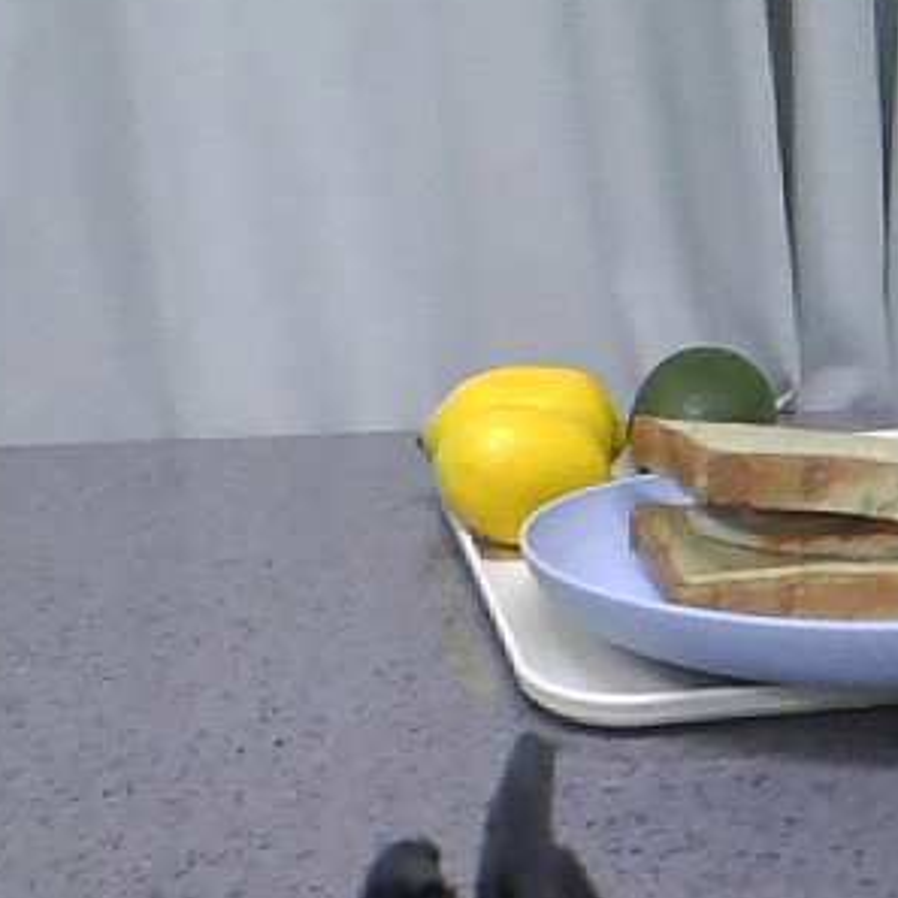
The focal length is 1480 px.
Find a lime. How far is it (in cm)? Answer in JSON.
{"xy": [715, 385], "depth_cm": 65.1}
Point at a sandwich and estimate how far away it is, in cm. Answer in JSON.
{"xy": [808, 527], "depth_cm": 51.9}
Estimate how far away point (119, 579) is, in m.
0.605
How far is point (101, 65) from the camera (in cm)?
70.9
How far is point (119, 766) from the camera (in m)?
0.462
